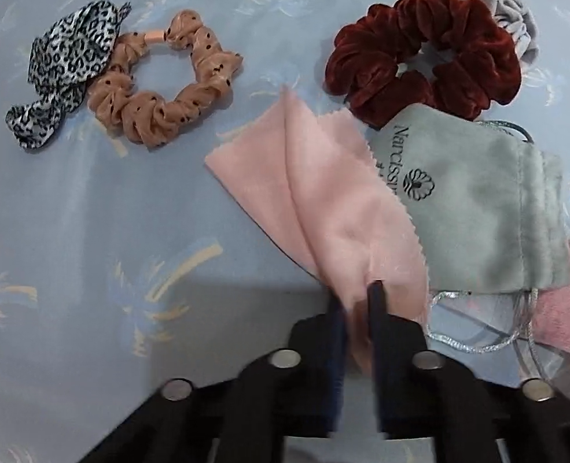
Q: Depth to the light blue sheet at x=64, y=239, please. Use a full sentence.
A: The camera is separated from the light blue sheet at x=64, y=239 by 5.3in.
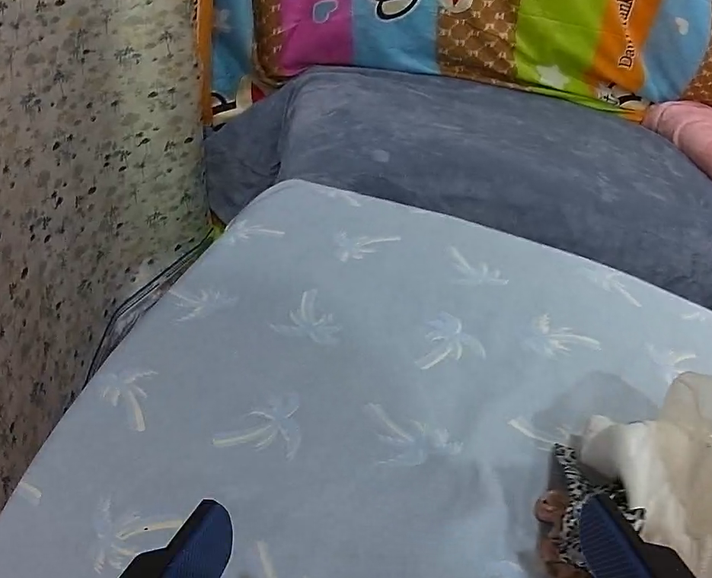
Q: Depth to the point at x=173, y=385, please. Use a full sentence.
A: The camera is separated from the point at x=173, y=385 by 10.2in.
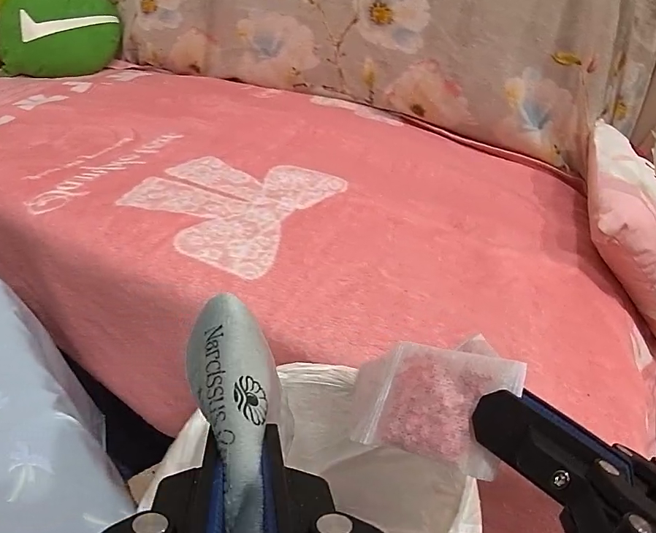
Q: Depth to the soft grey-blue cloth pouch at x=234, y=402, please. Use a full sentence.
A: The camera is separated from the soft grey-blue cloth pouch at x=234, y=402 by 4.1in.
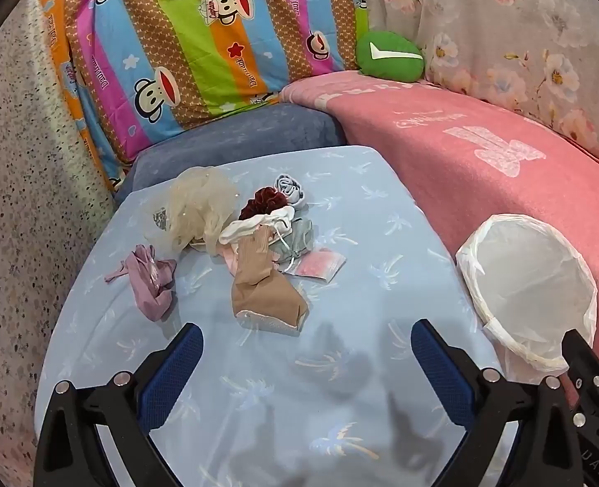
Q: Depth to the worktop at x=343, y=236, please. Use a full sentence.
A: The camera is separated from the worktop at x=343, y=236 by 13.6in.
